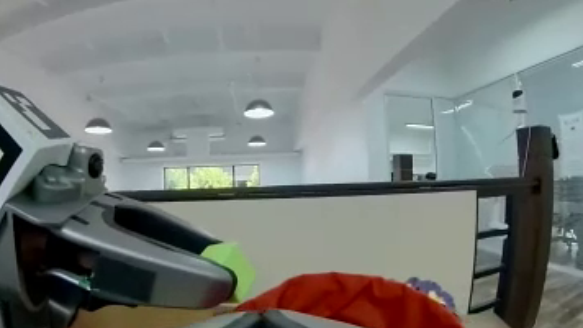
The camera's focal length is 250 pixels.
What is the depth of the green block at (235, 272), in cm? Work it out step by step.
True span ≈ 3.6 cm
Edges: (216, 245), (248, 291)
Span in the image = √((248 - 216)² + (291 - 245)²) = 56 px
Distance = focal length × true span / span in the image = 250 × 3.6 / 56 = 16.1 cm
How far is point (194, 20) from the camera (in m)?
3.258
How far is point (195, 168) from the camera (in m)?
5.991
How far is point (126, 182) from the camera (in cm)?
584.1
